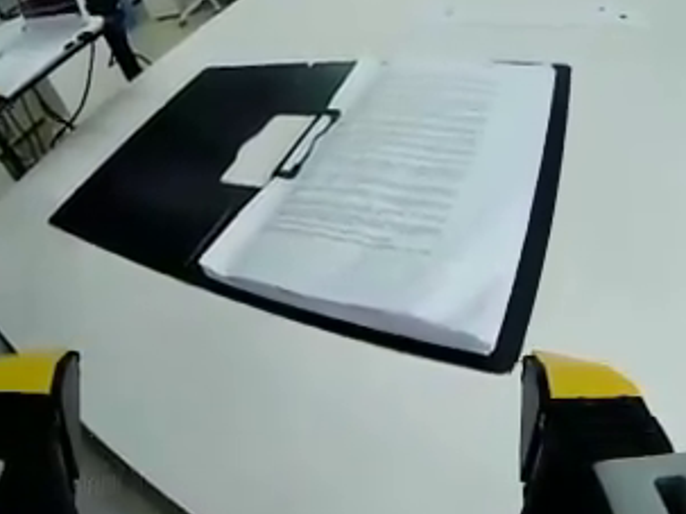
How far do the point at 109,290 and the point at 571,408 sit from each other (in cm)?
36.8

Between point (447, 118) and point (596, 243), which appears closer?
point (596, 243)

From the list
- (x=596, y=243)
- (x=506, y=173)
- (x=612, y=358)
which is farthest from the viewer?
(x=506, y=173)

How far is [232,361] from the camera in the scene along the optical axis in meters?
0.30

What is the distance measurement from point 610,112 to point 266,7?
2.063 feet

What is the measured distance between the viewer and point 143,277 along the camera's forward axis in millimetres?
371

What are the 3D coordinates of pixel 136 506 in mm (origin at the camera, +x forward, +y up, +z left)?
(241, -156, 115)

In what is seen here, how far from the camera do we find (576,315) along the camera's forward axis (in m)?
0.26

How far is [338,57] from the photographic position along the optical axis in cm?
53.9

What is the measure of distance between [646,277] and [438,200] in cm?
15.4

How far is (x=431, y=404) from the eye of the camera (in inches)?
9.81

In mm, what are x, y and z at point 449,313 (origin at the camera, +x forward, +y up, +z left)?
(264, -33, -60)

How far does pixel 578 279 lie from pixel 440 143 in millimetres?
160

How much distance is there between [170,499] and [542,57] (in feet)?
1.60

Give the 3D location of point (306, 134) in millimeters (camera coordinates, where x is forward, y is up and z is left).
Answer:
(444, 116, 34)

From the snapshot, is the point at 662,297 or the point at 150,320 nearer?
the point at 662,297

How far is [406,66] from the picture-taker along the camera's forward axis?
460 mm

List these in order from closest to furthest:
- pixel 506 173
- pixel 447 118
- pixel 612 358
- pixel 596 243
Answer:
pixel 612 358 → pixel 596 243 → pixel 506 173 → pixel 447 118

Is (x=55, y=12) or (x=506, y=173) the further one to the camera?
(x=55, y=12)

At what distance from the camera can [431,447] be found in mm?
234

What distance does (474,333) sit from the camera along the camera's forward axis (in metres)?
0.26

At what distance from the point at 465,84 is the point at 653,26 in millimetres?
258

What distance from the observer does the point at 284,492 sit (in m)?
0.23
